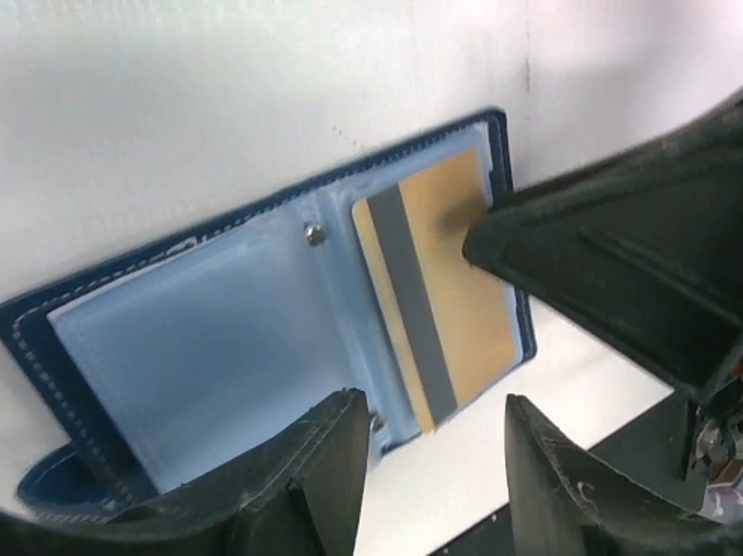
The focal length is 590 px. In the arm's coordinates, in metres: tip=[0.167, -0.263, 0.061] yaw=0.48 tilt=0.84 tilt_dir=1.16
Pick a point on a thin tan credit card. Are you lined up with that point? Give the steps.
Thin tan credit card: pixel (442, 307)
Going straight down, the gripper lands at: (340, 343)
Offset right in the image ≈ 0.040 m
Offset up in the image ≈ 0.003 m
Image right, in the arm's axes = (cos(yaw), sin(yaw)) = (cos(0.48), sin(0.48)) = (0.887, 0.462)
Image up, in the arm's axes = (-sin(yaw), cos(yaw)) = (-0.462, 0.887)
Move = offset right × image right + offset up × image up = 0.040 × (0.887, 0.462) + 0.003 × (-0.462, 0.887) = (0.034, 0.021) m
New position = tip + move = (0.167, -0.263) + (0.034, 0.021) = (0.201, -0.242) m
Distance to move = √(0.034² + 0.021²) = 0.040 m
Lined up (within 0.02 m)? 0.040 ≥ 0.02, so no
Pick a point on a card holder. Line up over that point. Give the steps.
Card holder: pixel (182, 349)
Going straight down, the gripper lands at: (340, 343)
Offset right in the image ≈ -0.046 m
Offset up in the image ≈ 0.011 m
Image right, in the arm's axes = (cos(yaw), sin(yaw)) = (cos(0.48), sin(0.48)) = (0.887, 0.462)
Image up, in the arm's axes = (-sin(yaw), cos(yaw)) = (-0.462, 0.887)
Move = offset right × image right + offset up × image up = -0.046 × (0.887, 0.462) + 0.011 × (-0.462, 0.887) = (-0.046, -0.011) m
New position = tip + move = (0.167, -0.263) + (-0.046, -0.011) = (0.121, -0.274) m
Distance to move = √((-0.046)² + (-0.011)²) = 0.047 m
Lined up already (within 0.02 m)? 0.047 ≥ 0.02, so no
